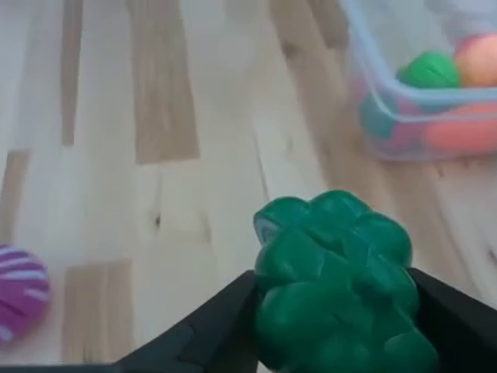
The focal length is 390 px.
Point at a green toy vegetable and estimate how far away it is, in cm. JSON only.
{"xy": [345, 347], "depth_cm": 7.9}
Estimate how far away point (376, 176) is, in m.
0.30
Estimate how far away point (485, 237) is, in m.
0.28
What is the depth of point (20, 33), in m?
0.34
